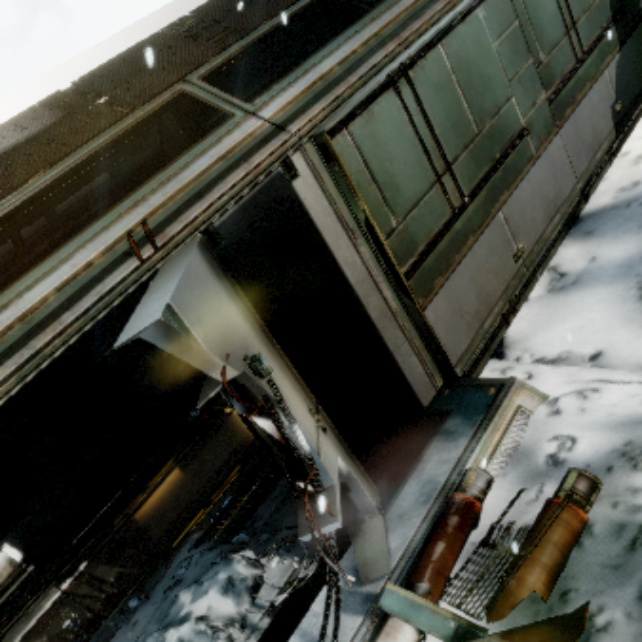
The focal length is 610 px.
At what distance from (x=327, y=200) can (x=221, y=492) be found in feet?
13.3

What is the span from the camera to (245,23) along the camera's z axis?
7.72m

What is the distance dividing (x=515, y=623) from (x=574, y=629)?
59cm

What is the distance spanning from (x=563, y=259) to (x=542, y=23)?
2.79m

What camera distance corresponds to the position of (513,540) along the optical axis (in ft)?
13.5

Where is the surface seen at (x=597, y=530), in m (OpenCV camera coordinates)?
(1.84, 1.43, 4.05)

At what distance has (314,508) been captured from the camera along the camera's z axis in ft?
13.5

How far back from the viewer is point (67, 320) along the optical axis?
3886 mm

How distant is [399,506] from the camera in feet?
16.5

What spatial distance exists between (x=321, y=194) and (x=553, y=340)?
113 inches

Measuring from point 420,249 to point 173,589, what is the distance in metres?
4.21

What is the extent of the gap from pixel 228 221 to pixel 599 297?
4071mm

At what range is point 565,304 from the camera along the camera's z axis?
6.74 meters

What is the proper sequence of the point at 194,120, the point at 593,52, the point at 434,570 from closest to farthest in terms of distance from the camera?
the point at 434,570 < the point at 593,52 < the point at 194,120

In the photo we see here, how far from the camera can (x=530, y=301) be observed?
7097mm

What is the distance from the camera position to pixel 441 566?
14.1 ft

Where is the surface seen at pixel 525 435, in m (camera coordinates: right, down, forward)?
(1.76, 1.03, 5.33)

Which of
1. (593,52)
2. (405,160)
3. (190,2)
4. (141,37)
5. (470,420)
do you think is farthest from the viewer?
(593,52)

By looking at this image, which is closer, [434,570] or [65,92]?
[434,570]

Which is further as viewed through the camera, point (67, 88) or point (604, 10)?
point (604, 10)

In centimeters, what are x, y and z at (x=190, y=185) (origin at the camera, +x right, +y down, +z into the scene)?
(-103, -102, 485)

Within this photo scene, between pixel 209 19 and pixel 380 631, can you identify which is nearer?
pixel 380 631

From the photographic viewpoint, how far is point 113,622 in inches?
250
